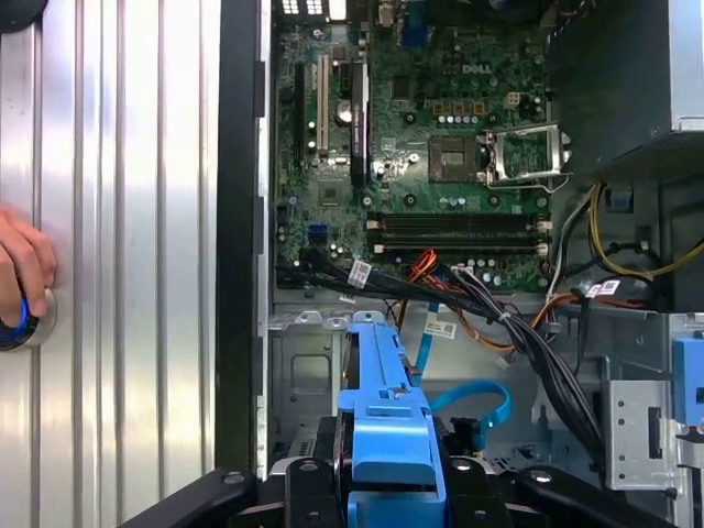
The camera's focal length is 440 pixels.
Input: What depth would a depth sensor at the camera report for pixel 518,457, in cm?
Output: 38.5
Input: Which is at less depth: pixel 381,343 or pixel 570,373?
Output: pixel 381,343
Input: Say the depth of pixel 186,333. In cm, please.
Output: 40.7
